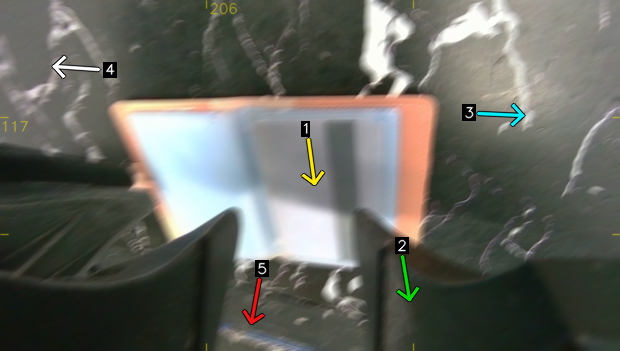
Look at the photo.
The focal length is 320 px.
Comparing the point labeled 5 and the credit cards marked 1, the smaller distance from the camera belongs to the credit cards marked 1.
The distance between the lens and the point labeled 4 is 17 centimetres.
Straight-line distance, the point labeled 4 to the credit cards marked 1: 15 centimetres.
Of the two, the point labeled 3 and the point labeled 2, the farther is the point labeled 3.
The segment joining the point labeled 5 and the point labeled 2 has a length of 23 centimetres.
